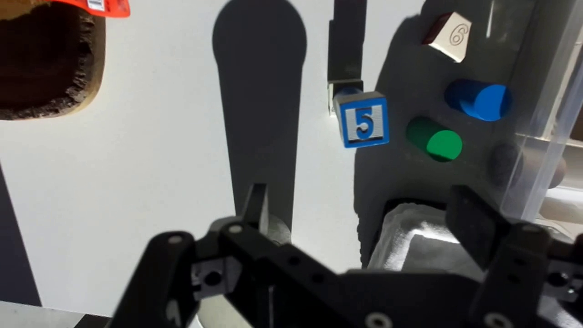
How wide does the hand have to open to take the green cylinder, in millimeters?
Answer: 27
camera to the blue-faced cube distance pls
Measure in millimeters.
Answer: 205
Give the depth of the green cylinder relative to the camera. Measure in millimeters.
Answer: 277
